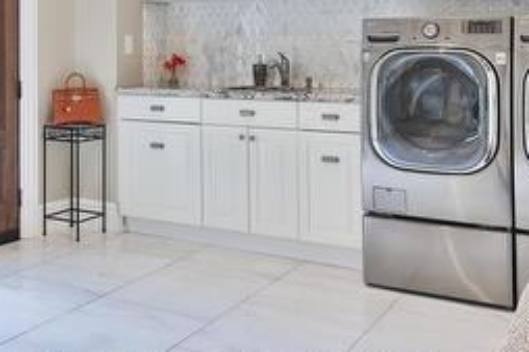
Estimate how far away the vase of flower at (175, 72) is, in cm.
495.3
